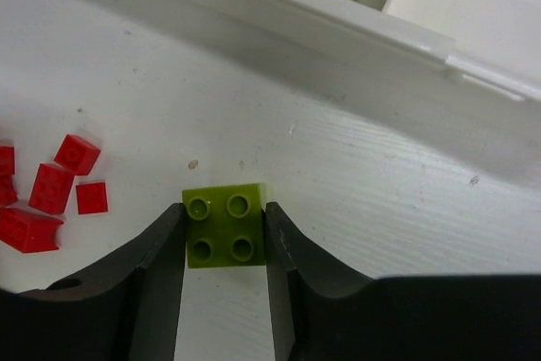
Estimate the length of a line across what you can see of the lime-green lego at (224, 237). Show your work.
True span ≈ 3.1 cm
Endpoints: (221, 187), (227, 266)
Apparent span = √((227 - 221)² + (266 - 187)²) = 79 px
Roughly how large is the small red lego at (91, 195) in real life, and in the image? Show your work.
True span ≈ 1.5 cm
Endpoints: (90, 183), (93, 212)
Apparent span = √((93 - 90)² + (212 - 183)²) = 29 px
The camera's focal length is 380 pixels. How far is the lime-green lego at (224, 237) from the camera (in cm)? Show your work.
Distance from the camera = focal length × true span / apparent span = 380 × 3.1 / 79 = 14.9 cm
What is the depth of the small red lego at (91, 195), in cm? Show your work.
Distance from the camera = focal length × true span / apparent span = 380 × 1.5 / 29 = 19.7 cm
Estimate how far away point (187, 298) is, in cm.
18.7
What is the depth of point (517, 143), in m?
0.160
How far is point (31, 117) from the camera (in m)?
0.205
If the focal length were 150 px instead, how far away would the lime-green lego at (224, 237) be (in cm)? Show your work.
Distance from the camera = focal length × true span / apparent span = 150 × 3.1 / 79 = 5.9 cm
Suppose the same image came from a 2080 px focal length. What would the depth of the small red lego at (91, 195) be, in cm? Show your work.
Distance from the camera = focal length × true span / apparent span = 2080 × 1.5 / 29 = 107.6 cm
